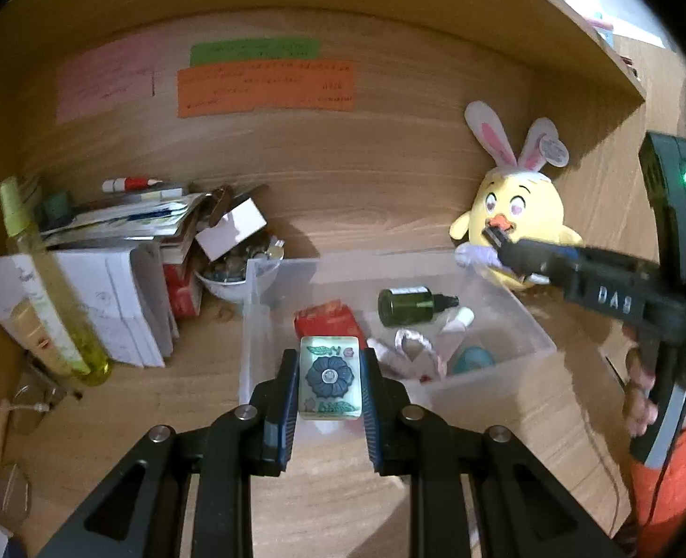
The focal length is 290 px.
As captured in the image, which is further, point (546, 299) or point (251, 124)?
point (546, 299)

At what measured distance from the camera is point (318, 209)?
0.376 metres

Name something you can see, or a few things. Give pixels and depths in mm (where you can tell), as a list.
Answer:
- dark green bottle [408,306]: 293 mm
- clear plastic bin [509,306]
- yellow-green bottle [43,282]
- pale mahjong tile [328,378]: 111 mm
- red box [326,316]: 278 mm

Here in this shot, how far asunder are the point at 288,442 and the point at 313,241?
344 millimetres

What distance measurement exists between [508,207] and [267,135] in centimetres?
31.8

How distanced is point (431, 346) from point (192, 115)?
36.5 cm

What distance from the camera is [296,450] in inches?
7.72

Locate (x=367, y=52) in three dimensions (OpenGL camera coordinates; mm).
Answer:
(33, 272, -270)

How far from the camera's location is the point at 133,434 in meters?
0.176

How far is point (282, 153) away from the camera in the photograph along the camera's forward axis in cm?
32.0

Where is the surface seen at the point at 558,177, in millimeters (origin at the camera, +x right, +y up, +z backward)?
(342, 162, -341)

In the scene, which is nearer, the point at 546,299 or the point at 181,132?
the point at 181,132

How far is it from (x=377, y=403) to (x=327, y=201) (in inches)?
12.80

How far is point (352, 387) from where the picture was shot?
110mm

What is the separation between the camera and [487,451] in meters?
0.058

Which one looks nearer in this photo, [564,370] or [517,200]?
[564,370]

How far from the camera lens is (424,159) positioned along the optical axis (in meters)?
0.375

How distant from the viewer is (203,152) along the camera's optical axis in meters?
0.287
